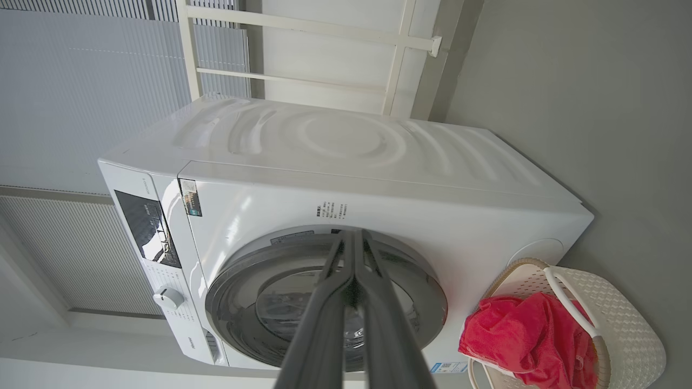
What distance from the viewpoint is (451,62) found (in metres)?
0.990

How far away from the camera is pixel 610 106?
0.443 metres

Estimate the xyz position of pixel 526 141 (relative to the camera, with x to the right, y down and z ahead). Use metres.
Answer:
(0.455, -0.182, 0.646)

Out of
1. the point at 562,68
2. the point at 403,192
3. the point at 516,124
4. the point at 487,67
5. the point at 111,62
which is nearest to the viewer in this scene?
the point at 403,192

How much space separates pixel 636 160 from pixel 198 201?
697 millimetres

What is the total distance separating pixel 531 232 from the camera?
17.76 inches

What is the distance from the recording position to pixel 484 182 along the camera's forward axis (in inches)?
18.98

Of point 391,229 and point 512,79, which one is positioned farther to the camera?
point 512,79

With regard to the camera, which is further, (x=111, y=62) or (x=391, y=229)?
(x=111, y=62)

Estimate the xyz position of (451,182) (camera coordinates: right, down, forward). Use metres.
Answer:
(0.190, -0.056, 0.467)

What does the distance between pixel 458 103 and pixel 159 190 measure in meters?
1.027

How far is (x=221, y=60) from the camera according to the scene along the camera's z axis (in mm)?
1090

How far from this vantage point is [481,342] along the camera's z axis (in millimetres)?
513

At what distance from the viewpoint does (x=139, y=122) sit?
1.167 metres

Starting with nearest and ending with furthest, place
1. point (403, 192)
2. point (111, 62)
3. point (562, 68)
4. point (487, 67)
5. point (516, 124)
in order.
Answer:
point (403, 192), point (562, 68), point (516, 124), point (487, 67), point (111, 62)

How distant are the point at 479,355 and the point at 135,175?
69.1 cm

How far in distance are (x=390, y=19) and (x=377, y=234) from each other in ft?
3.509

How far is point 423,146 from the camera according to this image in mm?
602

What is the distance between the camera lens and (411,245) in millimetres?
462

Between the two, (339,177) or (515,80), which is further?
(515,80)

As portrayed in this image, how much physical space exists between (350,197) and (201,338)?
0.516 meters

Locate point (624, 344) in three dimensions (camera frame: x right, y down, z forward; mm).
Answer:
(355, 165, 309)

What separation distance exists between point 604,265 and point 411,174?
367 millimetres
